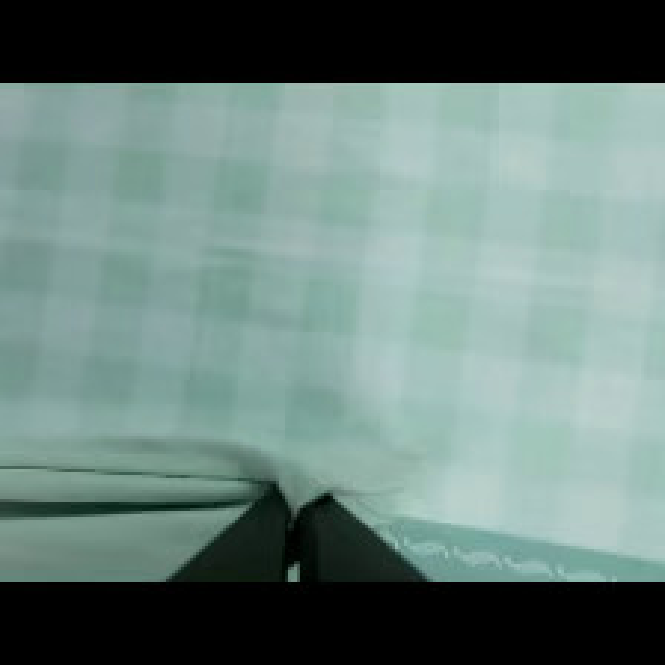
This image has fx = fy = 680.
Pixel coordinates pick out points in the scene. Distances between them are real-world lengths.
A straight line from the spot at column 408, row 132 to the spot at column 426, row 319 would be 14.3cm long.
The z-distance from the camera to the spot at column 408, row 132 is 51.2cm.
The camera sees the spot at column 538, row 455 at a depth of 47.8cm.
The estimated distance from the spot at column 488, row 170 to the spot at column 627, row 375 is 17.7cm.
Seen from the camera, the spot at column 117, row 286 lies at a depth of 52.7cm.
